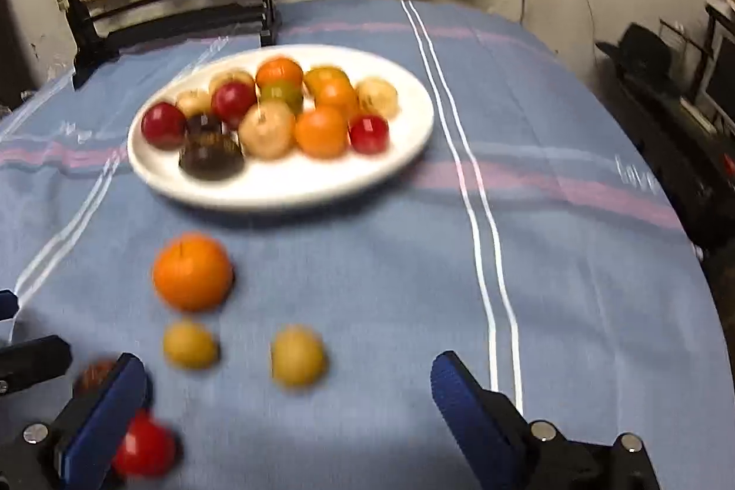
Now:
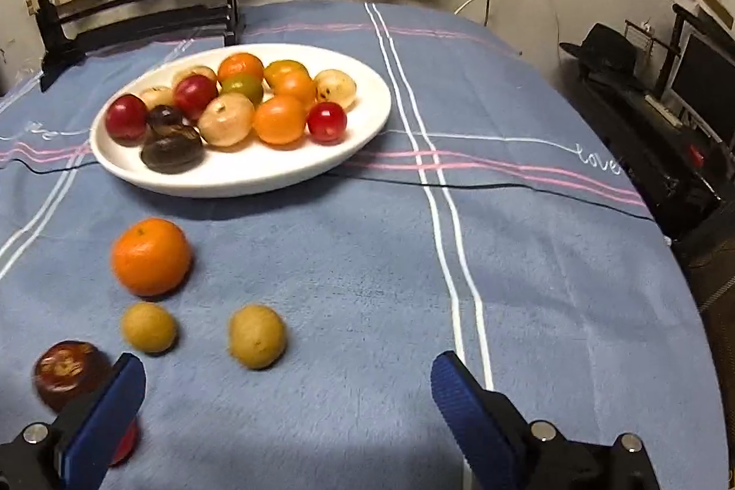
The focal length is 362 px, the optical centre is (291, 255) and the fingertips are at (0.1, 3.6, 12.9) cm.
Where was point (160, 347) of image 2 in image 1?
[201, 366]
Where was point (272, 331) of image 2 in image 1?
[313, 351]
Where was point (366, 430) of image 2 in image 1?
[392, 443]
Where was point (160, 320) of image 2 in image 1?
[201, 338]
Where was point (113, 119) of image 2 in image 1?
[150, 126]
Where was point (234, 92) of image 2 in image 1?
[273, 99]
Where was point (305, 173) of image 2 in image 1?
[347, 188]
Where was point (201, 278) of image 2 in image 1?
[243, 296]
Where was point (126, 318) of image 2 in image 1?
[166, 334]
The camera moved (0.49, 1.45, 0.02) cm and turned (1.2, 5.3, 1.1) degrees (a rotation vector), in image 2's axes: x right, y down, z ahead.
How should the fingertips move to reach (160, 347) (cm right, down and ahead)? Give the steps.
In image 1: (201, 366)
Lens distortion: small
With the camera's turn undone = (201, 366) rotated by (-1.2, -5.3, -1.1) degrees = (166, 380)
Disparity in y = 380 − 347 = 33 px
Pixels from centre = 380 − 255 = 125 px
Depth = (focal length × move down − pixels from centre × move ahead) ÷ disparity = (362 × 1.45 − 125 × 0.02) ÷ 33 = (524.9 − 2.5) ÷ 33 = 522.4 ÷ 33 = 15.8 cm
Right of the camera ≈ -6.1 cm
Down from the camera ≈ 4.3 cm
Offset = (right, down, depth) − fingertips = (-6.1, 4.3, 15.8) − (0.1, 3.6, 12.9) = (-6.2, 0.7, 2.9) cm
Would the fingertips close on that exact spot? no
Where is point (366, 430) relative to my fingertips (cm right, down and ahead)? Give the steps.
In image 1: (392, 443)
Lens distortion: too large to triangulate
Depth ≈ 13.9 cm
Right of the camera ≈ 3.2 cm
Down from the camera ≈ 7.5 cm
Offset = (right, down, depth) − fingertips = (3.2, 7.5, 13.9) − (0.1, 3.6, 12.9) = (3.1, 3.9, 1.0) cm
Would the fingertips close on that exact spot? no
